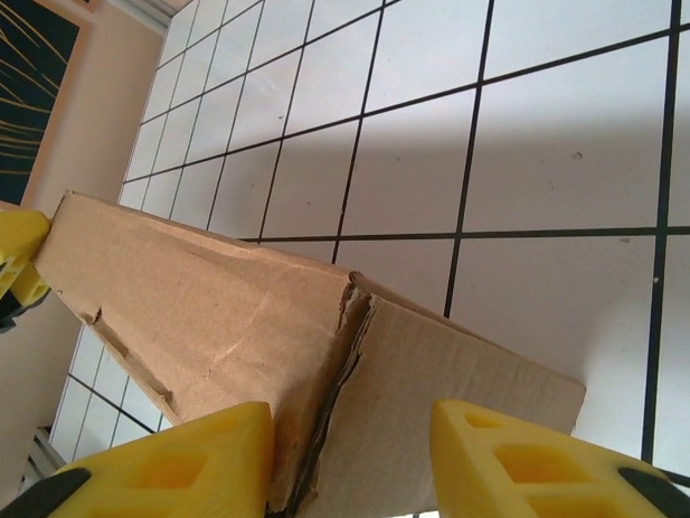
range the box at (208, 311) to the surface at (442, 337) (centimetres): 6.6
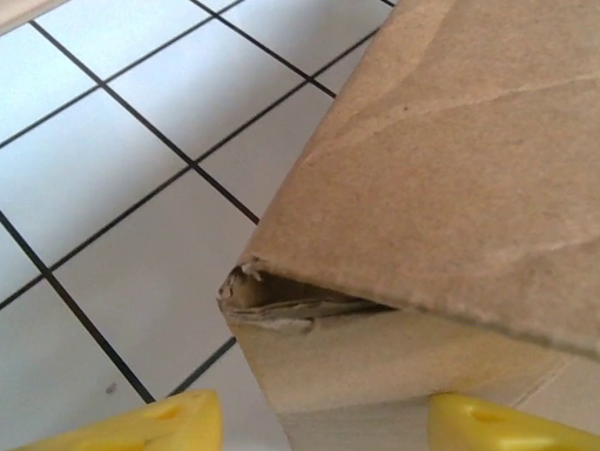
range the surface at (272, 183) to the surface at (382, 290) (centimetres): 20.8
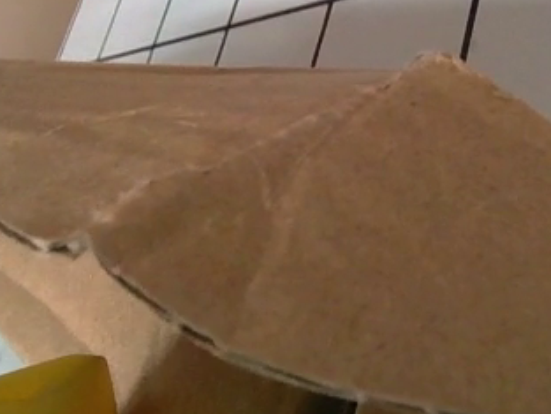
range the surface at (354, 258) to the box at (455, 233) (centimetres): 1.0
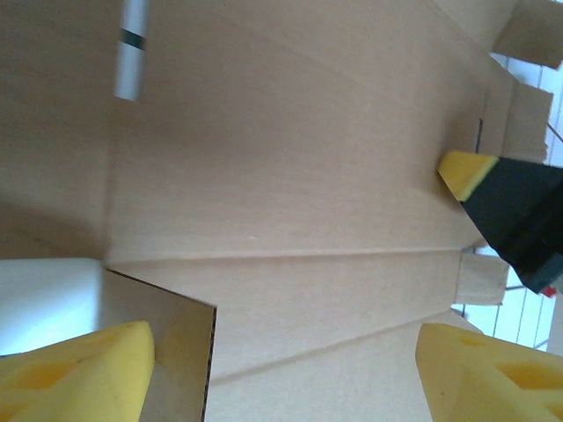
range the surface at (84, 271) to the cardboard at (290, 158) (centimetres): 9.2
